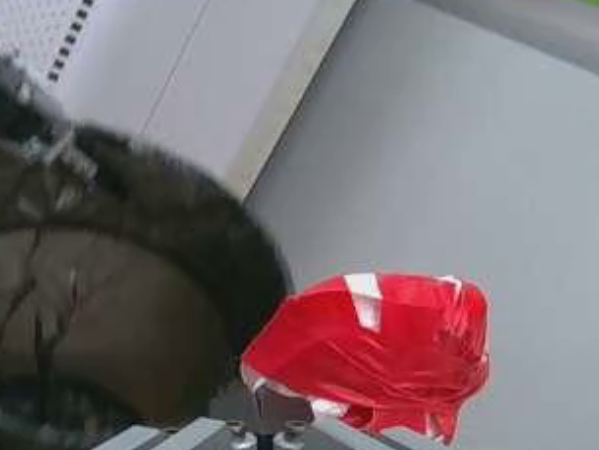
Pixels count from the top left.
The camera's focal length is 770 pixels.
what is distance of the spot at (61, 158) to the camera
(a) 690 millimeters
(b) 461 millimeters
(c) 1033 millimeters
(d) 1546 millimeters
(b) 461 millimeters

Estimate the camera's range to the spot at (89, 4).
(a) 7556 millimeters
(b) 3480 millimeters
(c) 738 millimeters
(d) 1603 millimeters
(c) 738 millimeters

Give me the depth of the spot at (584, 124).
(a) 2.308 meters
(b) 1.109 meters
(b) 1.109 meters

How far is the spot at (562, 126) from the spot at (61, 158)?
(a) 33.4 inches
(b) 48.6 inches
(a) 33.4 inches

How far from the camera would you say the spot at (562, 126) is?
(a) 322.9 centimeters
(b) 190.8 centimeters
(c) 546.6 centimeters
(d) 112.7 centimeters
(d) 112.7 centimeters

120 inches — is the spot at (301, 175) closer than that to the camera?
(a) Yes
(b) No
(a) Yes

